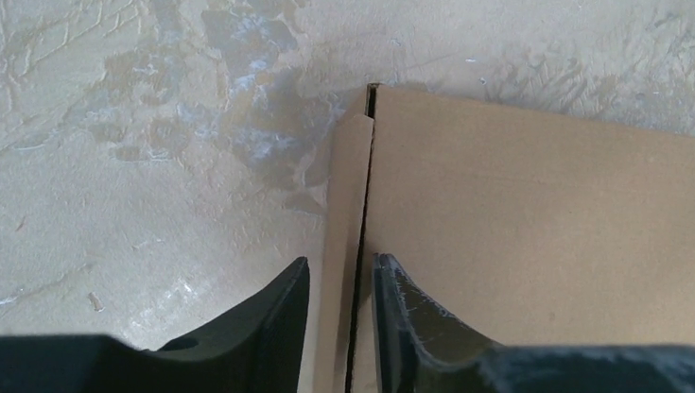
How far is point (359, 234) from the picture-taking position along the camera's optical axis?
153mm

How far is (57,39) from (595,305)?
263mm

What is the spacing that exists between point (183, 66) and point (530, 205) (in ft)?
0.55

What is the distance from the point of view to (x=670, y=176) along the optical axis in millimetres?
179

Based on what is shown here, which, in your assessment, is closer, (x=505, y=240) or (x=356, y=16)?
(x=505, y=240)

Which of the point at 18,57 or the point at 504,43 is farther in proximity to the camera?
the point at 504,43

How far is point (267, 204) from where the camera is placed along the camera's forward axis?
0.662 ft

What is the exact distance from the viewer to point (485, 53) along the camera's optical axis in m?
0.22

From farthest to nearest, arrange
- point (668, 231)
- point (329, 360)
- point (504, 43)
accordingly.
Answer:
point (504, 43) > point (668, 231) > point (329, 360)

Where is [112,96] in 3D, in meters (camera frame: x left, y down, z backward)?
(0.105, -0.044, -0.185)

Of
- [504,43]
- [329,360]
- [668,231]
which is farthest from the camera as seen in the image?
[504,43]

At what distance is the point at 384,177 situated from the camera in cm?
15.3

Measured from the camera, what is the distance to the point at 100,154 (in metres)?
0.18

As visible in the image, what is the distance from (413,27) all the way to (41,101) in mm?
177

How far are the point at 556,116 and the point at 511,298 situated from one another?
79mm

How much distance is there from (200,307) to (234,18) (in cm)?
13.9

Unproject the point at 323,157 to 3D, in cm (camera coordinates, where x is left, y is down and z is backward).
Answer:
(1.2, -2.0, -20.7)

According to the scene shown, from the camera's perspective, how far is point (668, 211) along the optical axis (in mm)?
180

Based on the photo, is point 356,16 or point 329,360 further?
point 356,16

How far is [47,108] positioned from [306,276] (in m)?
0.14

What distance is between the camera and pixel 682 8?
252 mm

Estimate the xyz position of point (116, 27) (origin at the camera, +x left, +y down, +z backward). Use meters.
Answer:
(0.102, -0.075, -0.184)

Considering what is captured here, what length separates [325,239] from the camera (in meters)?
0.21
